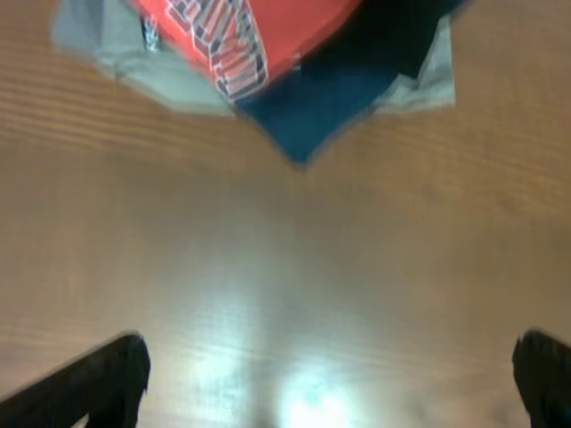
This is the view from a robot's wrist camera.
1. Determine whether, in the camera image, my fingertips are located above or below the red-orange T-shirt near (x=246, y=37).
below
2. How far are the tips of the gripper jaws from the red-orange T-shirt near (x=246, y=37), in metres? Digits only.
0.210
